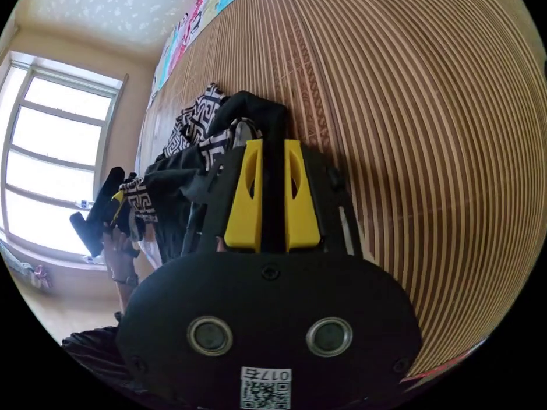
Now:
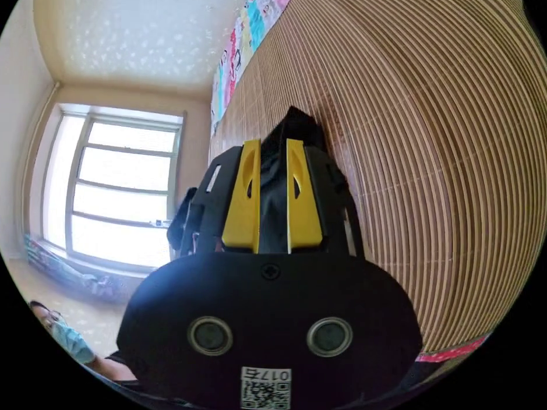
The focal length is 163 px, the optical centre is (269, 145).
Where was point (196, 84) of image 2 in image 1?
[145, 45]
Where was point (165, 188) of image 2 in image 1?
[93, 163]
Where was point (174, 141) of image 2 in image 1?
[108, 109]
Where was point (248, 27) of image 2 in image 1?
out of view
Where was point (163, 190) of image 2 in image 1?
[91, 165]
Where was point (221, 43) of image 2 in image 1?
[184, 4]
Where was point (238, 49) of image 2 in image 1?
[201, 11]
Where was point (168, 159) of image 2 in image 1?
[99, 128]
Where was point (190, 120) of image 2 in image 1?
[129, 86]
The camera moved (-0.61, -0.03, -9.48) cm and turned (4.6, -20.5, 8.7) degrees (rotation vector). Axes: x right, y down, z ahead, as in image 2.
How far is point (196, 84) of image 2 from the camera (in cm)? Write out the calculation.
In image 1: (145, 45)
Lens distortion: too large to triangulate
Estimated depth ~ 161.4 cm
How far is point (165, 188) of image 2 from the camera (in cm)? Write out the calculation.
In image 1: (93, 163)
Lens distortion: too large to triangulate
Estimated depth ~ 147.7 cm
